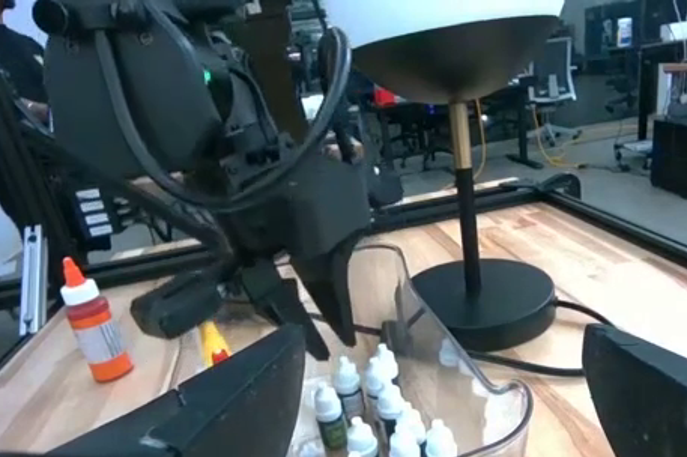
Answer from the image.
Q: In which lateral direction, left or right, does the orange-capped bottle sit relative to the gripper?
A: It's left for the orange-capped bottle.
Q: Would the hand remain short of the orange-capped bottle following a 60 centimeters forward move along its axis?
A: no
